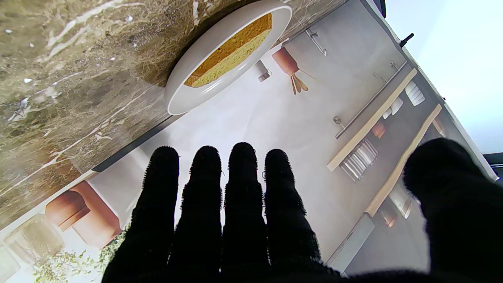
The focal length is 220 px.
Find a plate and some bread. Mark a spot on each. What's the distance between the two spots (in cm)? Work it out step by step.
Plate: at (243, 17), depth ≈ 25.2 cm
Bread: at (241, 44), depth ≈ 29.2 cm
Offset across the image ≈ 1.5 cm
Depth offset = 29.2 - 25.2 = 4.0 cm
Distance = sqrt(offset across the image^2 + depth offset^2) = sqrt(1.5^2 + 4.0^2) = 4.3 cm
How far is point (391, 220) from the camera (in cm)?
76.1
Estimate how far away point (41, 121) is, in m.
0.208
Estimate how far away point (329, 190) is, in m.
0.718
